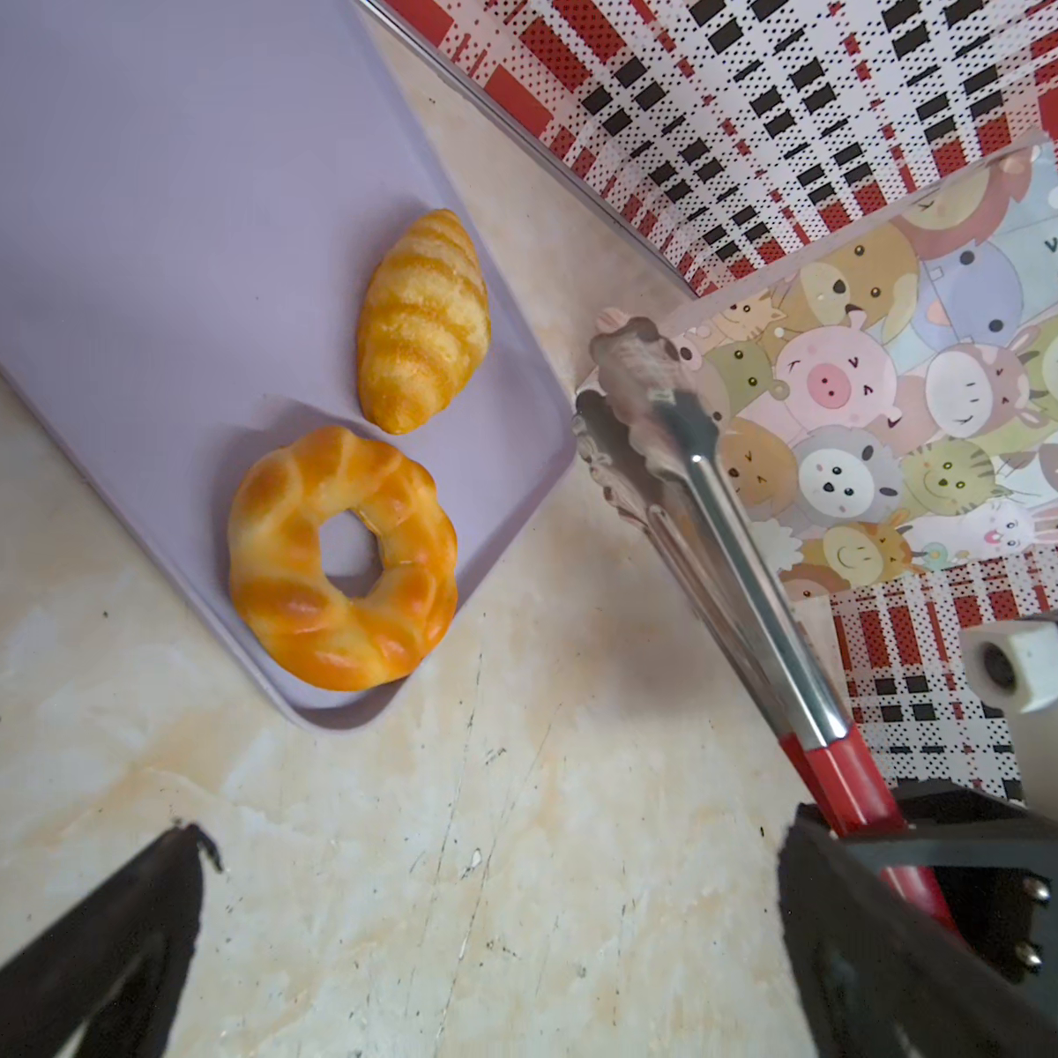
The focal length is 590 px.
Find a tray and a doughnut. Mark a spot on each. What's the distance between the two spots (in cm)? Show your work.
Tray: at (146, 178), depth ≈ 24.4 cm
Doughnut: at (346, 644), depth ≈ 22.7 cm
Difference in the image plane ≈ 19.7 cm
Depth difference = 24.4 - 22.7 = 1.7 cm
Total distance = sqrt(difference in the image plane^2 + depth difference^2) = sqrt(19.7^2 + 1.7^2) = 19.8 cm
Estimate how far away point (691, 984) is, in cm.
37.4
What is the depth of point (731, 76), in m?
0.496
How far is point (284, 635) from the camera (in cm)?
21.6
